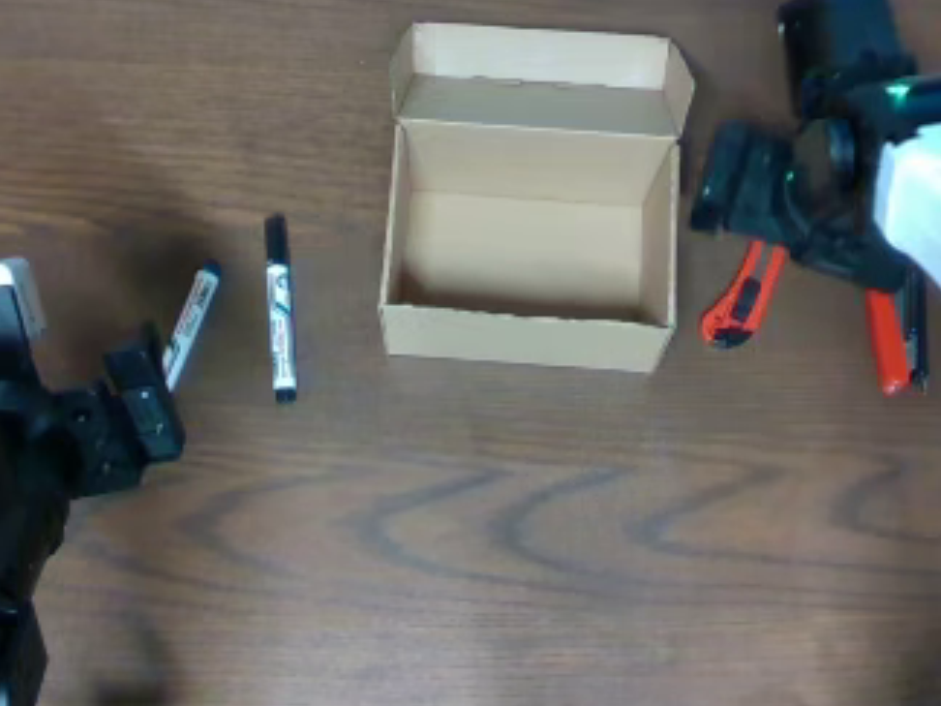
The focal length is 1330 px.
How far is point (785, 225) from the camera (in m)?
0.81
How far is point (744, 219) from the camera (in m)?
0.81
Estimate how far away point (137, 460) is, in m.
0.67
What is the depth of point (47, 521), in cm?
61.0
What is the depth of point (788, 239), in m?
0.81
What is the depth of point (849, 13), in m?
0.70
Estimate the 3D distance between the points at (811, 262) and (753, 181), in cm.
6.3
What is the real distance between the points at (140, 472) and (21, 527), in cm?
8.8
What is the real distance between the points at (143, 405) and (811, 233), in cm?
39.6
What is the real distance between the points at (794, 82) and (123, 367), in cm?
39.4
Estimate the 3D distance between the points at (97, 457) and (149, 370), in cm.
5.0
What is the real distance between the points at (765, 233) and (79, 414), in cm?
41.8
